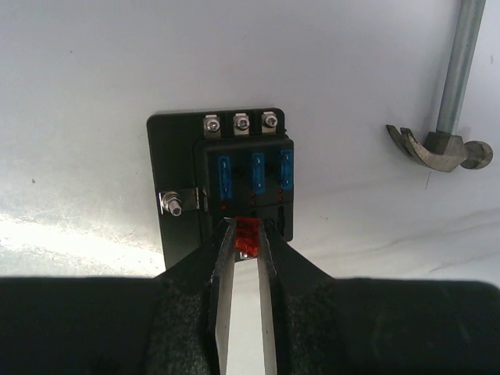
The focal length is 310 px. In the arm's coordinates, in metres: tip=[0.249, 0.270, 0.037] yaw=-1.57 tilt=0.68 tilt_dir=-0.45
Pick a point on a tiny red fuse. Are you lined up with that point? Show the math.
Tiny red fuse: at (246, 229)
Spot straight below the gripper: (240, 226)
Offset right in the picture ≈ 0.003 m
Offset up in the picture ≈ -0.001 m
Picture right, in the arm's axes = (cos(yaw), sin(yaw)) = (cos(-1.57), sin(-1.57)) = (0.001, -1.000)
Picture up, in the arm's axes = (-sin(yaw), cos(yaw)) = (1.000, 0.001)
Move = offset right × picture right + offset up × picture up = 0.003 × (0.001, -1.000) + (-0.001) × (1.000, 0.001) = (-0.001, -0.003) m
Goal = tip + move = (0.249, 0.270) + (-0.001, -0.003) = (0.248, 0.267) m
Length of the move = √((-0.001)² + (-0.003)²) = 0.003 m
Lined up (within 0.02 m)? 0.003 < 0.02, so yes
